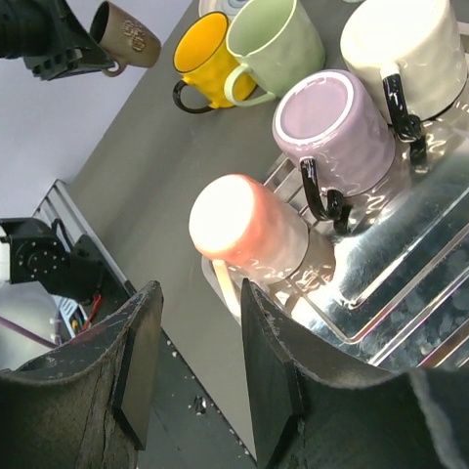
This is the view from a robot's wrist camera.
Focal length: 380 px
Input: Trimming the image from the bottom edge upward, which of the purple mug at (329, 126) or the cream mug at (397, 41) stays visible longer?
Output: the cream mug
Input: If the dark brown mug at (120, 34) tows the cream mug at (397, 41) behind it, which way is the pair heading in the image, right or left?
Output: left
Input: Reading the objects left to right like words in a sentence, does the dark brown mug at (120, 34) come after or before the purple mug at (329, 126)?
Output: before
Input: Suppose a depth-based mist overlay is applied to the picture. Which of the dark brown mug at (120, 34) or the cream mug at (397, 41) would be hidden less by the mist?
Output: the cream mug
Input: If a waterline drawn on the image rose steadily from its bottom edge, which of the purple mug at (329, 126) or the dark brown mug at (120, 34) would it reach first?
Output: the purple mug
